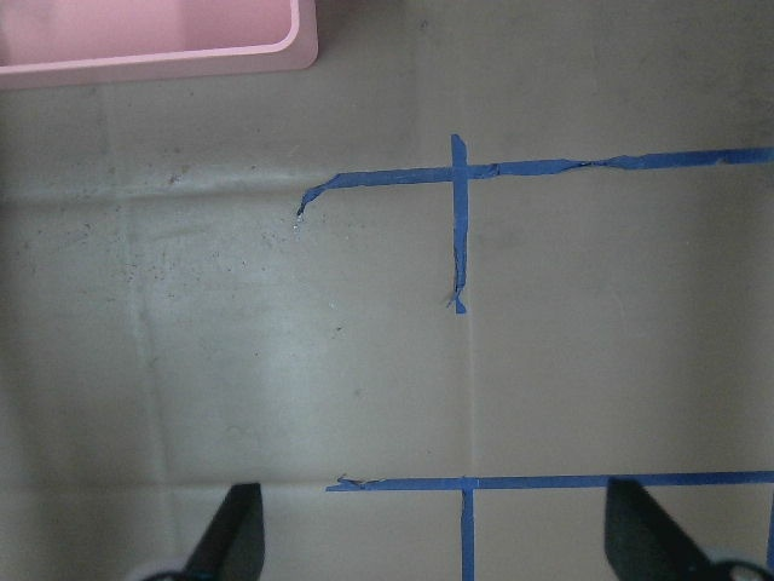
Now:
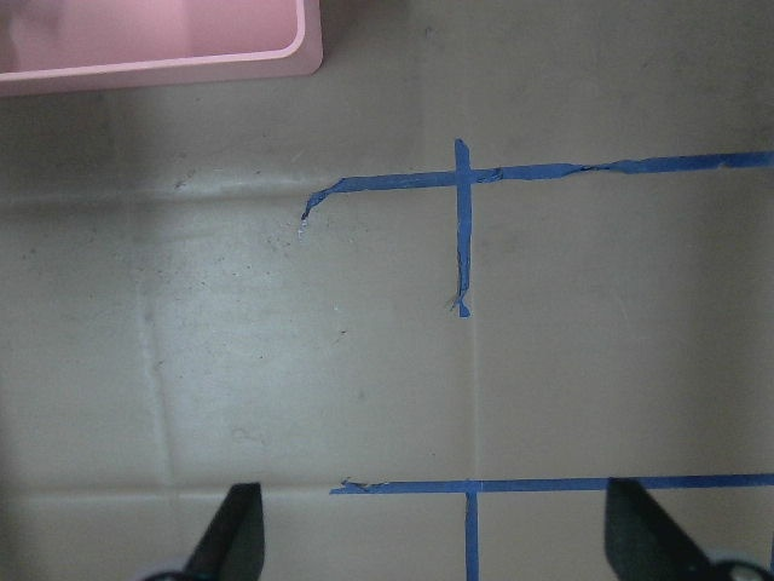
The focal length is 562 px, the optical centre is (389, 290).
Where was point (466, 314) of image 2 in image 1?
[462, 310]
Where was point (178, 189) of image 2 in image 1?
[172, 184]
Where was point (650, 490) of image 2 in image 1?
[648, 489]
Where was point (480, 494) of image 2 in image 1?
[477, 491]
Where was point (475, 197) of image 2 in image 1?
[472, 193]
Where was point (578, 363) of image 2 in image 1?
[575, 360]
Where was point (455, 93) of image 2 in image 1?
[451, 88]
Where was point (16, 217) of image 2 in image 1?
[9, 212]
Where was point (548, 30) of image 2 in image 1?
[545, 25]
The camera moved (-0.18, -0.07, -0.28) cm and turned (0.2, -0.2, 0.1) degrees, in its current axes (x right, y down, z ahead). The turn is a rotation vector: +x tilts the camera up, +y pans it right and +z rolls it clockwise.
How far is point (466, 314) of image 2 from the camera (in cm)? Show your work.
Same point in image 1: (462, 310)
Lens distortion: small
With the camera's turn undone = (462, 310) rotated by (-0.2, 0.2, -0.1) degrees = (464, 312)
Disparity in x = 464 - 466 = -2 px, too small to triangulate
Depth ≈ 41.8 cm
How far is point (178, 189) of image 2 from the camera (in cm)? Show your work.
Same point in image 1: (172, 184)
Lens distortion: small
With the camera's turn undone = (172, 184) rotated by (-0.2, 0.2, -0.1) degrees = (174, 187)
Disparity in x = 174 - 178 = -4 px, too small to triangulate
Depth ≈ 41.4 cm
